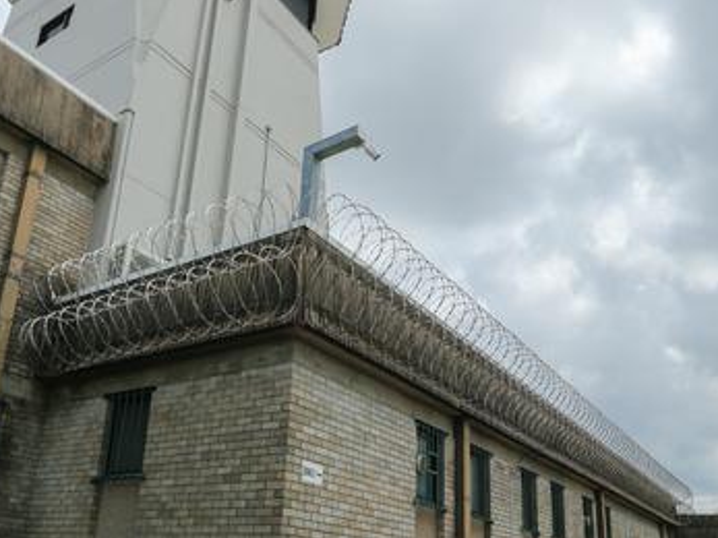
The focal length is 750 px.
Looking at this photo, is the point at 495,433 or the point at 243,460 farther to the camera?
the point at 495,433

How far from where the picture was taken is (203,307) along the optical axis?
8.27 metres

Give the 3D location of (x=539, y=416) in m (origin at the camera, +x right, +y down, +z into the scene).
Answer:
(3.01, 2.49, 12.80)

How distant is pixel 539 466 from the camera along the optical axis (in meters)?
13.8

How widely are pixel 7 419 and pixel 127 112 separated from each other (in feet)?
17.3

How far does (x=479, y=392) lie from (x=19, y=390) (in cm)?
629

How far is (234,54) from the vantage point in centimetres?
1499

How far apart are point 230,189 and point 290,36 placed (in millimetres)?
4992

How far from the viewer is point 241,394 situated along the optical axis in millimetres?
7893

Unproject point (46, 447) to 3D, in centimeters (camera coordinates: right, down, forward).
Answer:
(-404, 231, 948)

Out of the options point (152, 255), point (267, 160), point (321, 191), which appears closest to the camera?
point (321, 191)

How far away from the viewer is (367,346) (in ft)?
28.2

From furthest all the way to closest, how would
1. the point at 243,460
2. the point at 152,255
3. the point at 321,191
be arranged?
the point at 152,255
the point at 321,191
the point at 243,460

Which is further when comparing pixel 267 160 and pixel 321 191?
pixel 267 160

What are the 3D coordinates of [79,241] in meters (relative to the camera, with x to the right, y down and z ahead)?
(-4.13, -0.41, 10.89)

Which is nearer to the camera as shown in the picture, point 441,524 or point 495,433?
point 441,524

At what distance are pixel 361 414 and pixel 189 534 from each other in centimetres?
230

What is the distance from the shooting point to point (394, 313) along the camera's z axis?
9.01m

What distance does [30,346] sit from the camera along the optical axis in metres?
9.66

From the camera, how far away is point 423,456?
10009 millimetres

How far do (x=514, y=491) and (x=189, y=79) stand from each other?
918 cm

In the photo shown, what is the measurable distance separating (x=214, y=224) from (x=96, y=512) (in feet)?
19.5

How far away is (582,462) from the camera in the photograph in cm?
1506
